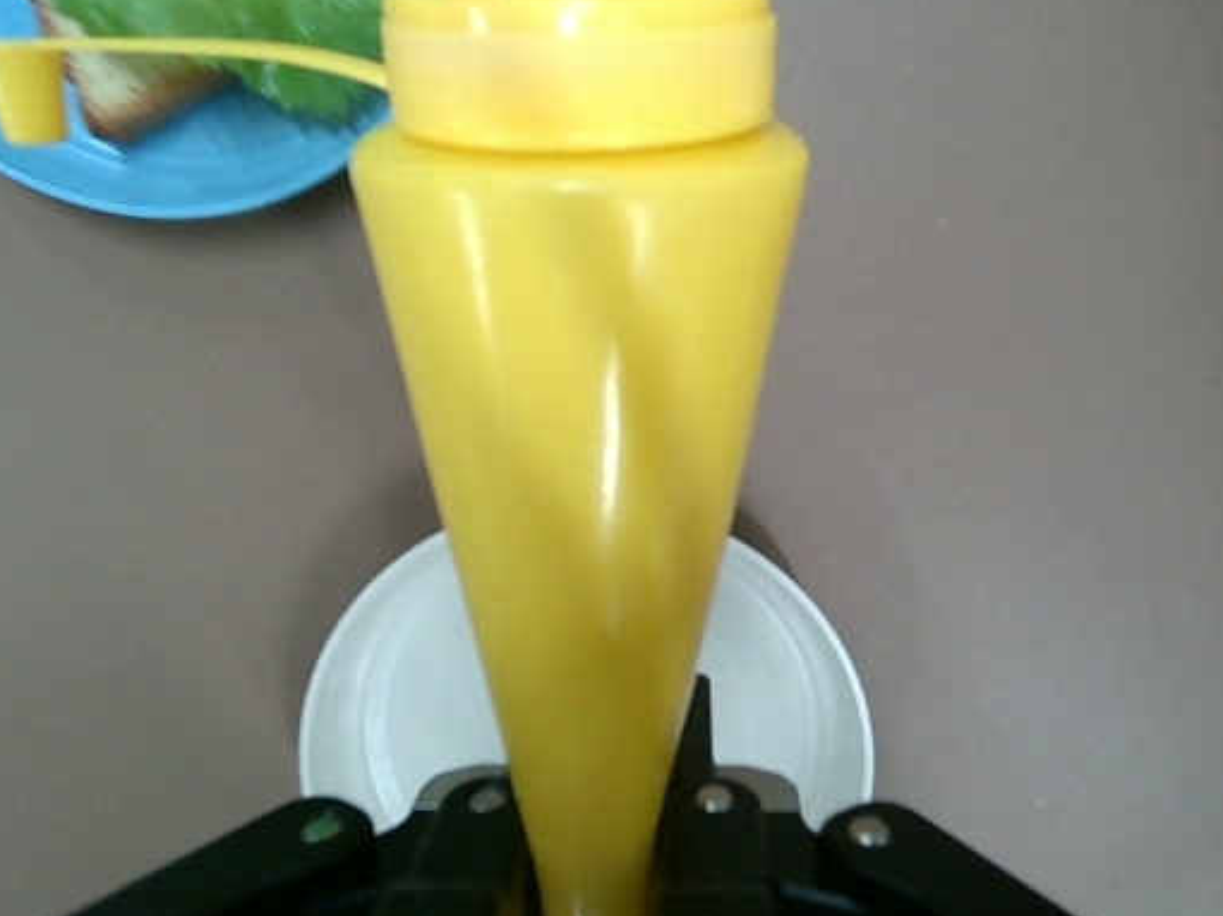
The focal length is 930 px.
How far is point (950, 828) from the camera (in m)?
0.361
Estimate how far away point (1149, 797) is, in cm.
36.2
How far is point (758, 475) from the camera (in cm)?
32.7
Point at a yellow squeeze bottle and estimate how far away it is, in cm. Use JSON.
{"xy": [579, 205], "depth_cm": 6.8}
